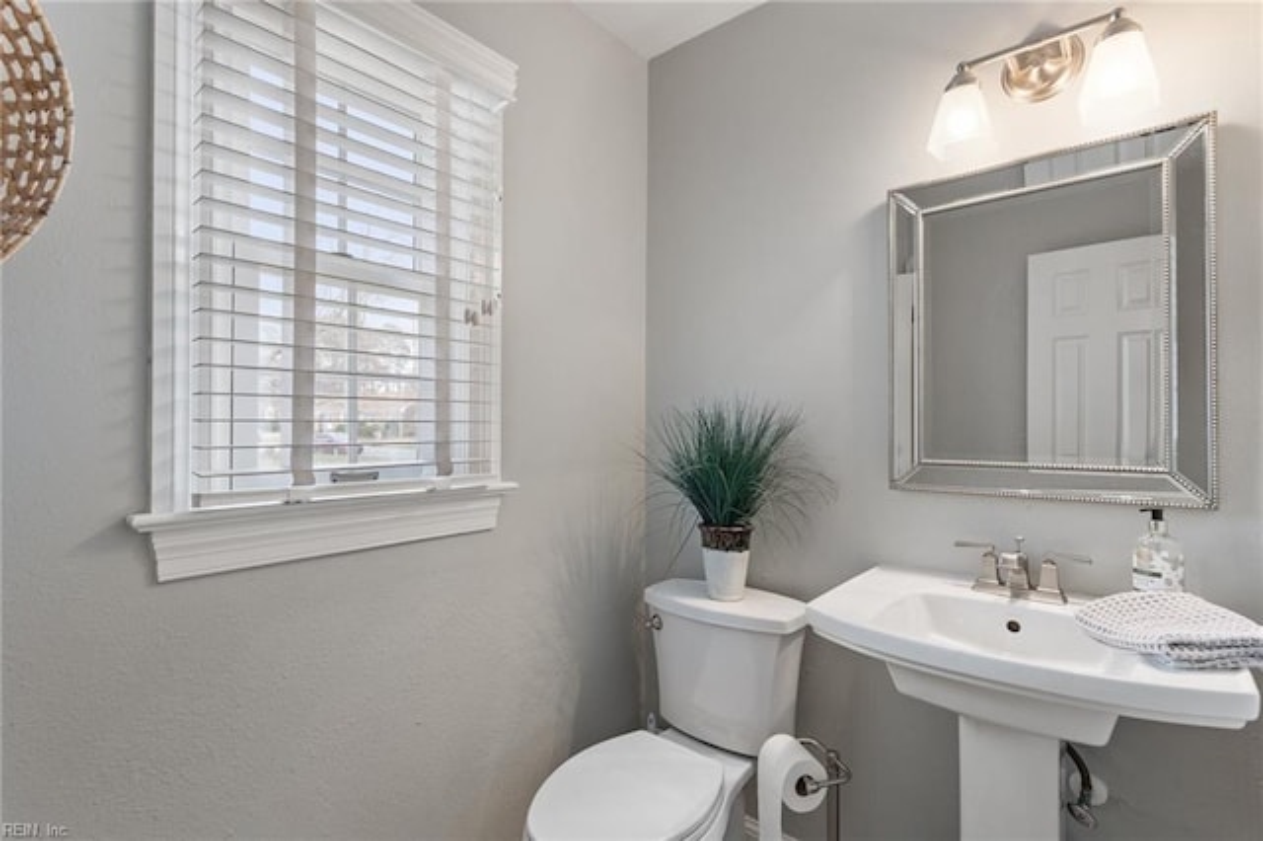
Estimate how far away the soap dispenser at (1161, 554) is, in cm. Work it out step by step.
Edges: (1158, 508), (1158, 590)
Actual size ≈ 14.9 cm
Size in the image = 590 - 508 = 82 px
Focal length ≈ 610 px
Depth = focal length × actual size / size in the image = 610 × 14.9 / 82 = 110.8 cm
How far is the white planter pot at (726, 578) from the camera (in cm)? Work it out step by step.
Edges: (726, 550), (726, 601)
Actual size ≈ 13.1 cm
Size in the image = 601 - 550 = 51 px
Depth = focal length × actual size / size in the image = 610 × 13.1 / 51 = 156.7 cm
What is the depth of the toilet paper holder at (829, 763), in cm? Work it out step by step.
Edges: (806, 736), (806, 795)
Actual size ≈ 12.7 cm
Size in the image = 795 - 736 = 59 px
Depth = focal length × actual size / size in the image = 610 × 12.7 / 59 = 131.3 cm
